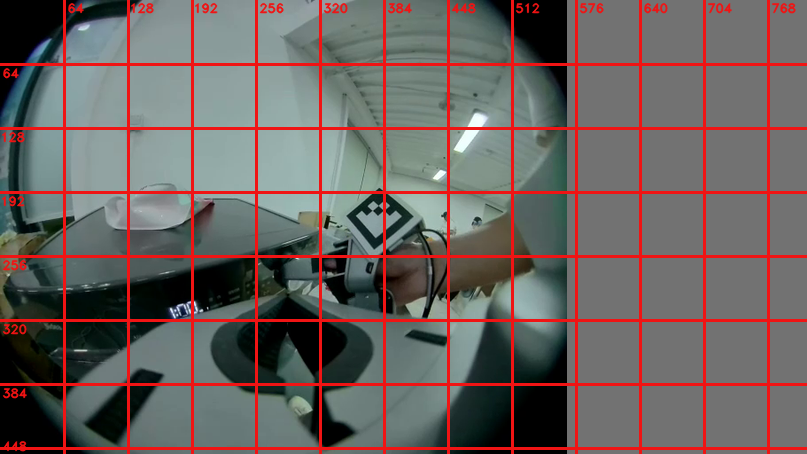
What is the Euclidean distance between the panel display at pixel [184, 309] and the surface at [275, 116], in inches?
47.5 in.
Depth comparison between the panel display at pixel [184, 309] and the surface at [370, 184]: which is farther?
The surface at [370, 184].
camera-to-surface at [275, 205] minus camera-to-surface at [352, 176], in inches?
-48.8 in.
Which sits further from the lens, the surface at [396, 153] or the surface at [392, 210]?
The surface at [396, 153].
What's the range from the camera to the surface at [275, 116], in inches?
33.7 in.
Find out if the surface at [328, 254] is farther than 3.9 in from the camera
Yes.
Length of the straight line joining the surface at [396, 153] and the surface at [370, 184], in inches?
50.5 in.
